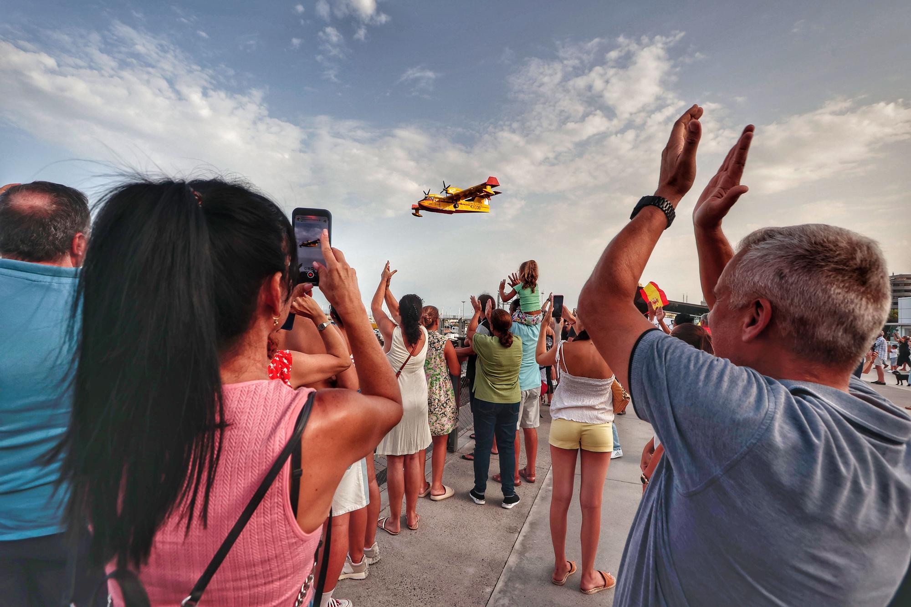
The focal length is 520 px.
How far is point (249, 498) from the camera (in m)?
0.95
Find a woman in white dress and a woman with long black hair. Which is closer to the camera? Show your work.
Woman in white dress: pixel (413, 406), depth ≈ 336.9 cm
Woman with long black hair: pixel (207, 395), depth ≈ 91.3 cm
Comparison: 91.3 < 336.9
Closer: woman with long black hair
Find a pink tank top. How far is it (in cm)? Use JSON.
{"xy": [232, 487], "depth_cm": 94.4}
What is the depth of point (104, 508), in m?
0.94
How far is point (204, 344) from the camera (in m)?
0.91
